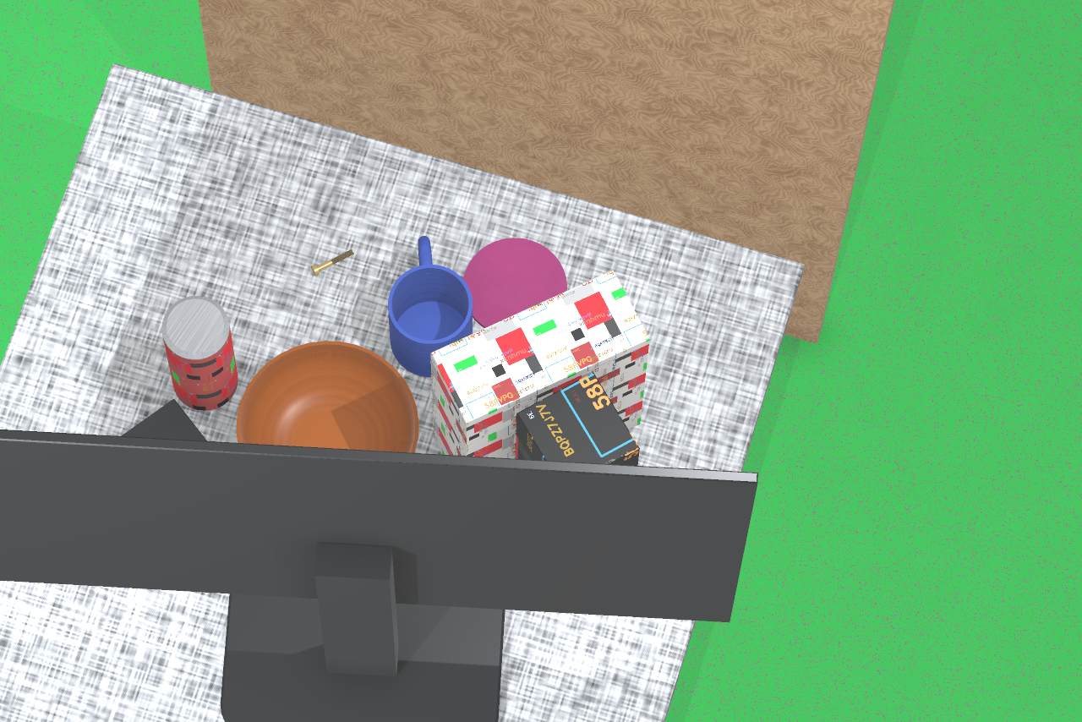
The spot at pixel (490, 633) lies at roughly 11.1 ft from the camera.
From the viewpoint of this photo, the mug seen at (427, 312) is 11.4 ft away.
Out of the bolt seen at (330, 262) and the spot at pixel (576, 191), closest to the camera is the bolt seen at (330, 262).
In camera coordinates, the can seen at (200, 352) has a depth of 10.9 ft.
